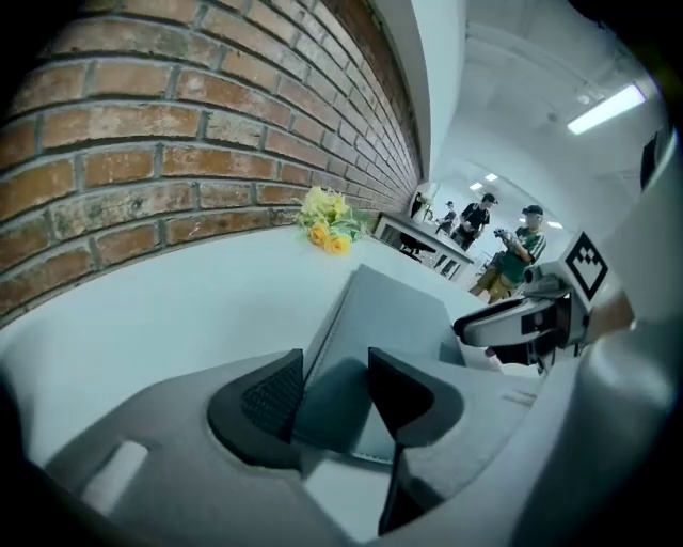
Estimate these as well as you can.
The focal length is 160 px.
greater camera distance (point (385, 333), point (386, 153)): point (386, 153)
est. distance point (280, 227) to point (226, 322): 14.5 inches
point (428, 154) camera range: 47.9 inches
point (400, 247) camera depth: 115.4 inches
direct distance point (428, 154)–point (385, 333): 70.3 inches
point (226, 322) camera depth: 4.3 inches
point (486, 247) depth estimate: 119.5 inches
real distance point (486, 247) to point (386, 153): 157.2 inches
